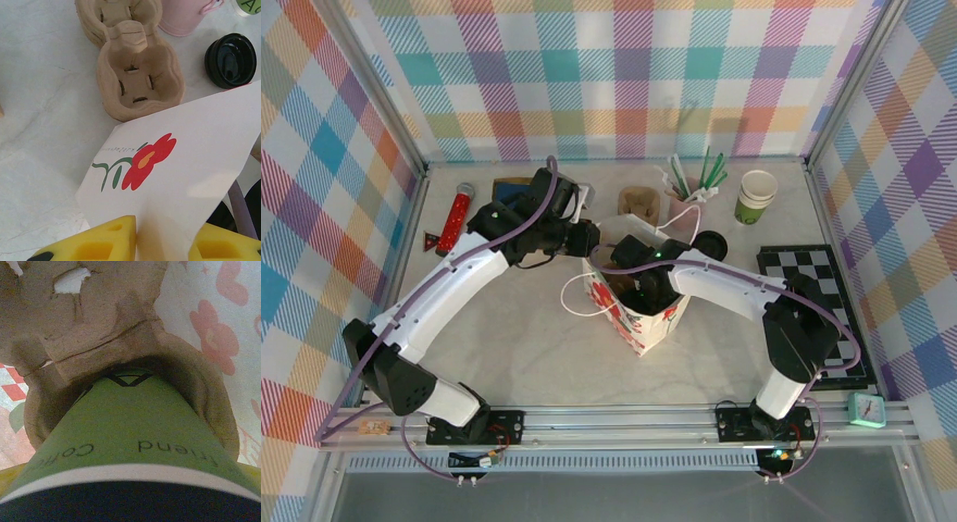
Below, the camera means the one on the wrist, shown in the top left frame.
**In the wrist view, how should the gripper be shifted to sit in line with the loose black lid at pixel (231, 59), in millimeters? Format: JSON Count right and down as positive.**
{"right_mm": 140, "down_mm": -24}

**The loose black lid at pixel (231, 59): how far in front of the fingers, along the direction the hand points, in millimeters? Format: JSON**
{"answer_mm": 357}

